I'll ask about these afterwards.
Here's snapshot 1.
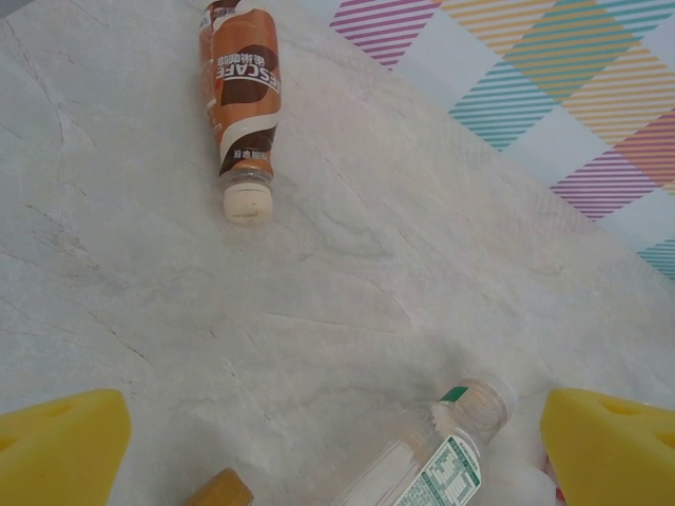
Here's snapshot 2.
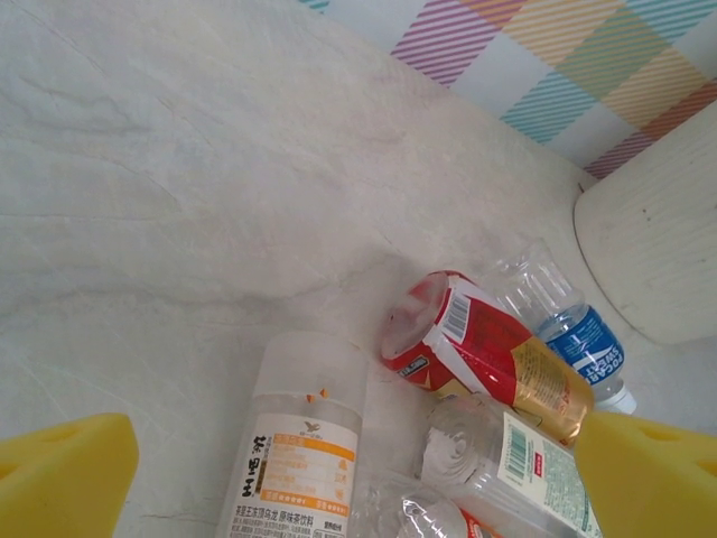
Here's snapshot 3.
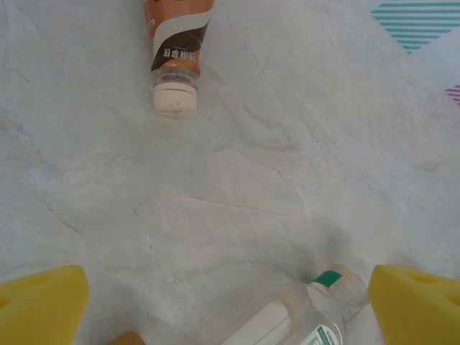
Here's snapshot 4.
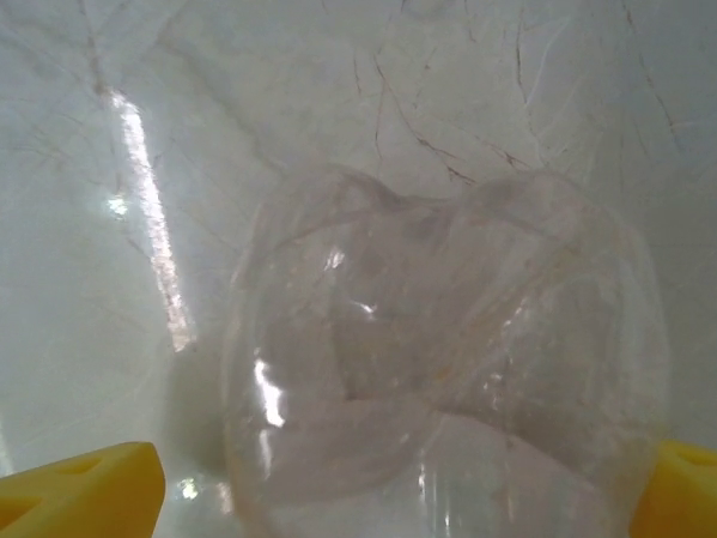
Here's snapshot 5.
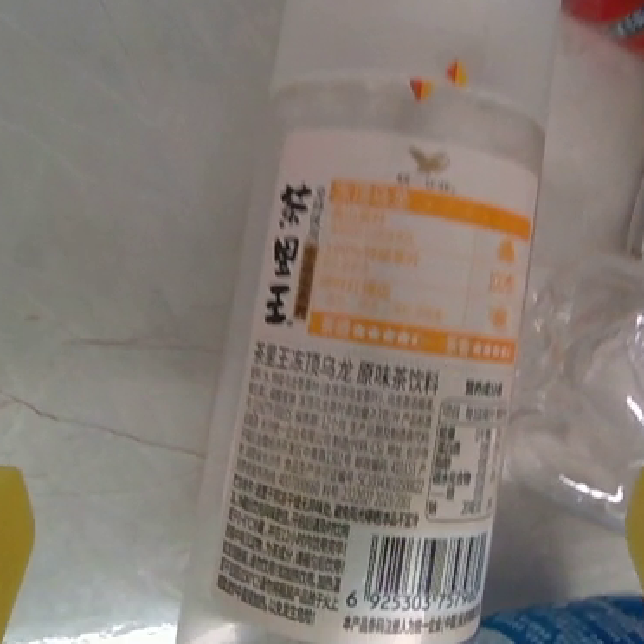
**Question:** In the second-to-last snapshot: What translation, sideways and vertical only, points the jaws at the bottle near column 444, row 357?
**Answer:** 1.2 cm right and 1.7 cm up

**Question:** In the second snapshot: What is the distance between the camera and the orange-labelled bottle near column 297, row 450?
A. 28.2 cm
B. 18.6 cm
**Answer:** B

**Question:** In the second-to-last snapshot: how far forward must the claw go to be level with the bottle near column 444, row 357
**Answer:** 1.2 cm

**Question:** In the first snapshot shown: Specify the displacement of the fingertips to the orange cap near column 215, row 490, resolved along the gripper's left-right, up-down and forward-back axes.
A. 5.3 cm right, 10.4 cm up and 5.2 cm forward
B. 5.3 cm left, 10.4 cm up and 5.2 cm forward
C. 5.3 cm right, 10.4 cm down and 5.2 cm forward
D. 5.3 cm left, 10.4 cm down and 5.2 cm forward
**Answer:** D

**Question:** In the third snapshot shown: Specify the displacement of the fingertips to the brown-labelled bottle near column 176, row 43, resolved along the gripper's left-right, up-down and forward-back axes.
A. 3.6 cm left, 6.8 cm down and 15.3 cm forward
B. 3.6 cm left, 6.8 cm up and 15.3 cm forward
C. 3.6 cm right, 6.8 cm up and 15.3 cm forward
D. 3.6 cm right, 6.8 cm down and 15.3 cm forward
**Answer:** B

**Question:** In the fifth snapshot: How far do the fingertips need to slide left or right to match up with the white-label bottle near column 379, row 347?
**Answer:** 0.8 cm right

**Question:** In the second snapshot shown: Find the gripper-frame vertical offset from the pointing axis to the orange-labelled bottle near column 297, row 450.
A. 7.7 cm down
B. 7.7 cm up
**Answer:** A

